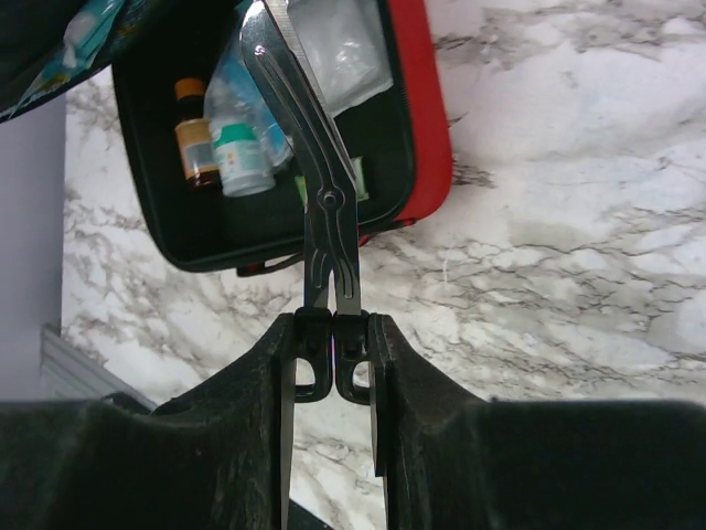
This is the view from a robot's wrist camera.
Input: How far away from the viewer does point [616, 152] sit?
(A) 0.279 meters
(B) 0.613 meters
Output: (A) 0.279 meters
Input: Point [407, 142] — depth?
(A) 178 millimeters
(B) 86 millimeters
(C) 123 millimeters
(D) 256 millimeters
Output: (D) 256 millimeters
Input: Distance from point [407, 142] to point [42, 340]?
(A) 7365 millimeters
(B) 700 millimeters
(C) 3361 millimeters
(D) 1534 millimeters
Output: (B) 700 millimeters
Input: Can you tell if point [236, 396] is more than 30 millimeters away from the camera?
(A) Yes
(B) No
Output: (A) Yes
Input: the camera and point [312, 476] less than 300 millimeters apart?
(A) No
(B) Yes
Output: (A) No
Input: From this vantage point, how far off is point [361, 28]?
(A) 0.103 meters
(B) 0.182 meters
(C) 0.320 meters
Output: (C) 0.320 meters
